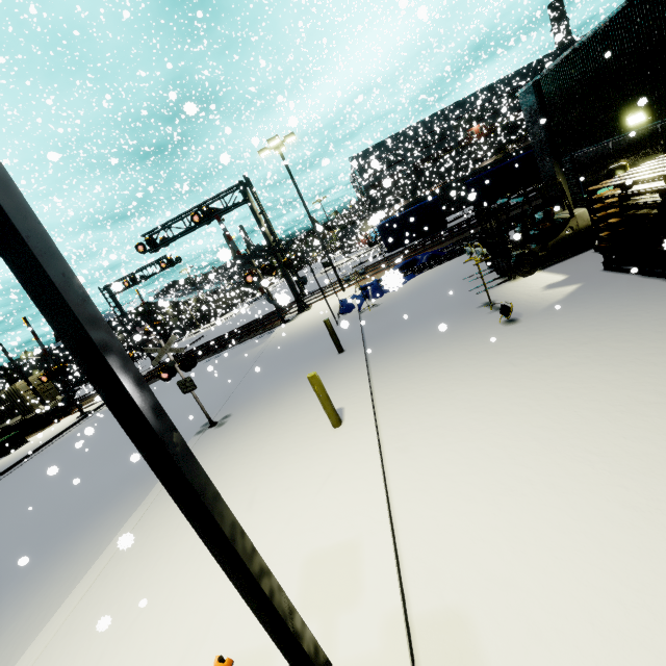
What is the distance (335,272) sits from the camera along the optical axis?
21.9 metres

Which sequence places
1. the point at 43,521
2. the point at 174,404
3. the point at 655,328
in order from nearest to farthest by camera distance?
the point at 655,328
the point at 43,521
the point at 174,404

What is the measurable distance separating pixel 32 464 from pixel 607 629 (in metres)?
23.4

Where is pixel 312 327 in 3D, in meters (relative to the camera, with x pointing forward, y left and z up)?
(16.20, 0.99, 0.28)

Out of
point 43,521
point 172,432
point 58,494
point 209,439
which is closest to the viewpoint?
point 172,432

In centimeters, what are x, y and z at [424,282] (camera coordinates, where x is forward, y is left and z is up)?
(1511, -413, 229)

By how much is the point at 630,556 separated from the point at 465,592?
136 centimetres

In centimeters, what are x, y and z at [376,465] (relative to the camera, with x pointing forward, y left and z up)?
(487, -63, -194)

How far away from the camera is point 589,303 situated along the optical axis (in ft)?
22.3

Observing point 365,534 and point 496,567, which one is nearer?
point 496,567

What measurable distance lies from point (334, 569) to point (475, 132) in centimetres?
6757

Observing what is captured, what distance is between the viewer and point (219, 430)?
29.8 ft

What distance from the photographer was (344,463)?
524cm

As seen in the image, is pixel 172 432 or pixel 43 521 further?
pixel 43 521

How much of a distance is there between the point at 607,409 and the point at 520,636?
9.46 ft

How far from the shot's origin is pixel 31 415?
25703 millimetres

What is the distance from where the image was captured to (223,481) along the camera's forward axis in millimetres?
6445

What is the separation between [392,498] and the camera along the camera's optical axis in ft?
14.3

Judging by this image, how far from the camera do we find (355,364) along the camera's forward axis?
903 centimetres

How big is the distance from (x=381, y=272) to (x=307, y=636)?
853 inches

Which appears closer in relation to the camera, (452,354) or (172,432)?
(172,432)

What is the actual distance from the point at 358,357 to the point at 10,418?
1288 inches

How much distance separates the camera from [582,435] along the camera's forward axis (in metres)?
3.98
